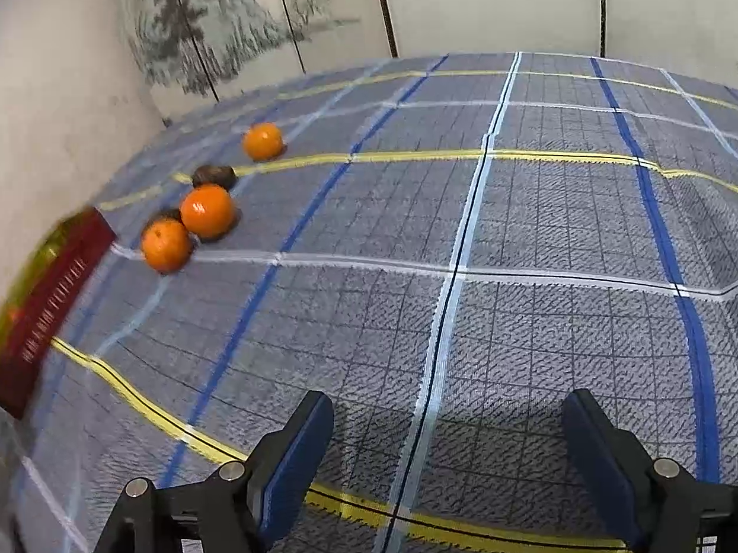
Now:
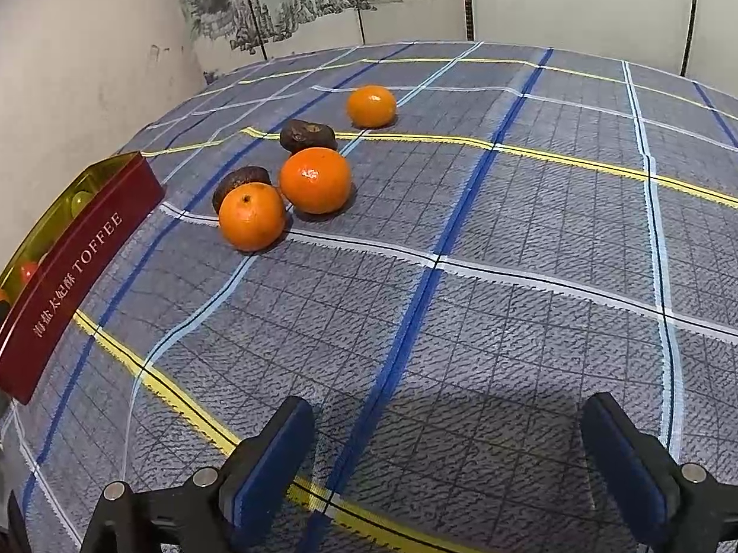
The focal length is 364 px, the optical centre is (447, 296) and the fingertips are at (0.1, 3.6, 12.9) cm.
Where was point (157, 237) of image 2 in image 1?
[111, 273]
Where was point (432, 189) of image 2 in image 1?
[293, 204]
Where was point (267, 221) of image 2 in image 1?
[173, 247]
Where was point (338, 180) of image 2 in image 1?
[220, 209]
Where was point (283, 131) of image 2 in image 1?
[194, 176]
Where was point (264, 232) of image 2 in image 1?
[171, 256]
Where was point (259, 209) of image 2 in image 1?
[166, 239]
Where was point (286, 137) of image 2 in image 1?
[194, 180]
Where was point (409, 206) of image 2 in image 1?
[274, 221]
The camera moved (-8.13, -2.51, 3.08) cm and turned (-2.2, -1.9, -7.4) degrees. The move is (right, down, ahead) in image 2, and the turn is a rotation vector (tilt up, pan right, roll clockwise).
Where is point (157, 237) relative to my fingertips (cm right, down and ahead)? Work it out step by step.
Match in image 1: (111, 273)
Lens distortion: too large to triangulate
Depth by eye: about 20.3 cm
Right of the camera: about -21.4 cm
Down from the camera: about -4.4 cm
Offset = (right, down, depth) - fingertips = (-21.4, -4.4, 20.3) - (0.1, 3.6, 12.9) = (-21.5, -8.0, 7.4) cm
Would the fingertips close on that exact spot? no
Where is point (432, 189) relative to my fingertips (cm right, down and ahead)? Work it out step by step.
Match in image 1: (293, 204)
Lens distortion: too large to triangulate
Depth by eye: about 19.8 cm
Right of the camera: about -0.9 cm
Down from the camera: about -6.0 cm
Offset = (right, down, depth) - fingertips = (-0.9, -6.0, 19.8) - (0.1, 3.6, 12.9) = (-1.0, -9.6, 6.9) cm
Would the fingertips close on that exact spot? no
